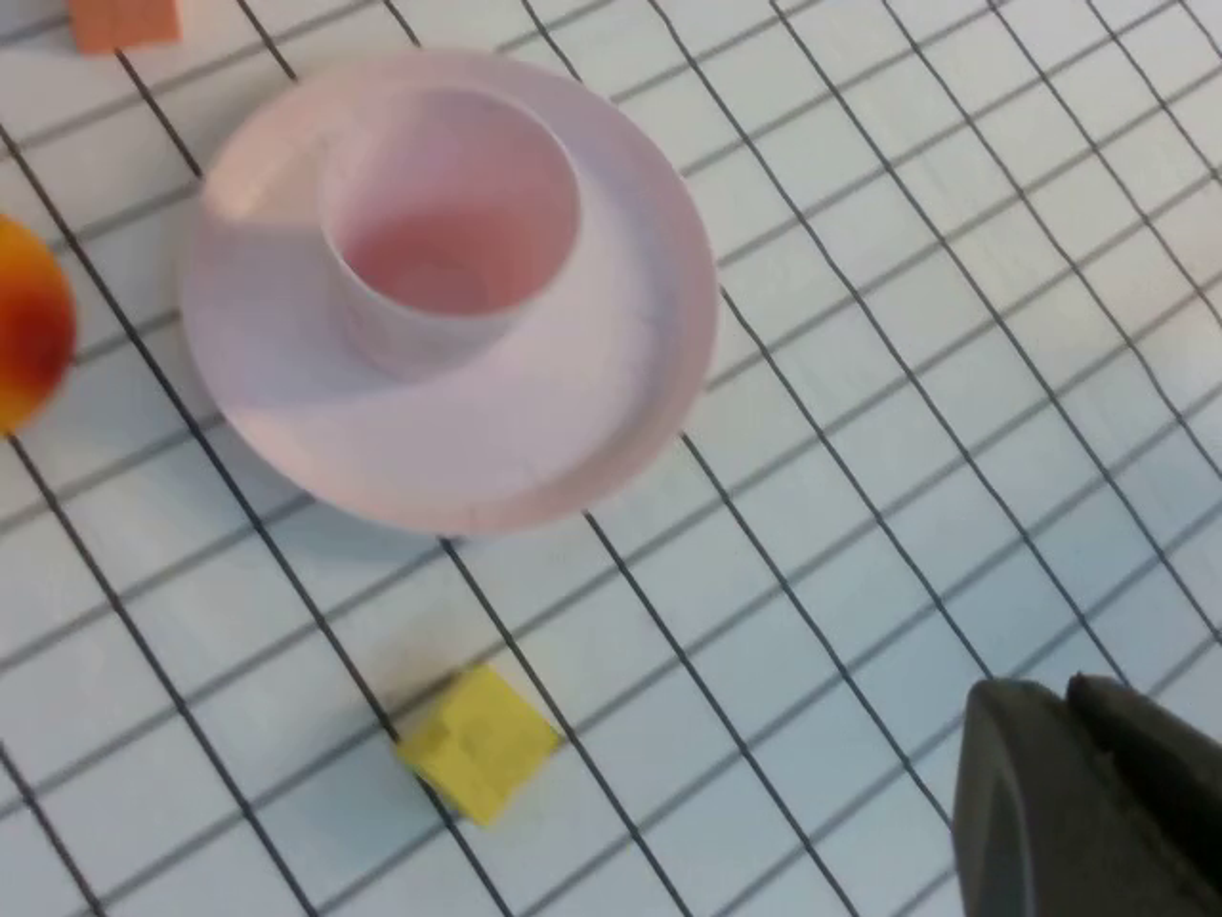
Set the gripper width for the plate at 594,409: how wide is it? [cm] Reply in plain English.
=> To fit around the plate at 594,409, the fingers should spread 18.3 centimetres.
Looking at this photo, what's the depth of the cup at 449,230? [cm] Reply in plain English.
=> The cup at 449,230 lies at roughly 40.5 centimetres from the camera.
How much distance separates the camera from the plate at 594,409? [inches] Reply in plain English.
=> The distance from the camera to the plate at 594,409 is 16.5 inches.
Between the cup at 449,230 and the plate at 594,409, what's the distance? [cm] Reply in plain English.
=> Measured point to point, the cup at 449,230 and the plate at 594,409 are 8.1 centimetres apart.
